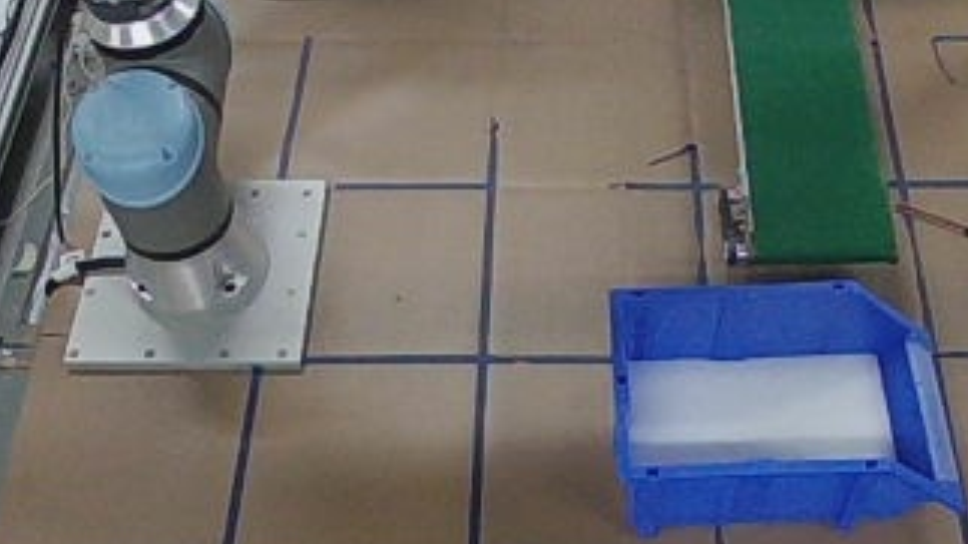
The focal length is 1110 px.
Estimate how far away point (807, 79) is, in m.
1.29
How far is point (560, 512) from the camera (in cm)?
109.2
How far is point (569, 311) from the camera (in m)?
1.21
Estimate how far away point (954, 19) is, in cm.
143.6
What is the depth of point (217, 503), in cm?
110.2
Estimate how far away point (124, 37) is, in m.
1.06
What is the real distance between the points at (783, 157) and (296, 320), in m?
0.56
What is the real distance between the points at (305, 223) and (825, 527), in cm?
66.6
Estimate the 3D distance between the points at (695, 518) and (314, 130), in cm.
67.8
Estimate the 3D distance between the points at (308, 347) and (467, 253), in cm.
20.7
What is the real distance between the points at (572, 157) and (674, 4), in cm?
29.7
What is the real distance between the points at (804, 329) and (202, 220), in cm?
60.6
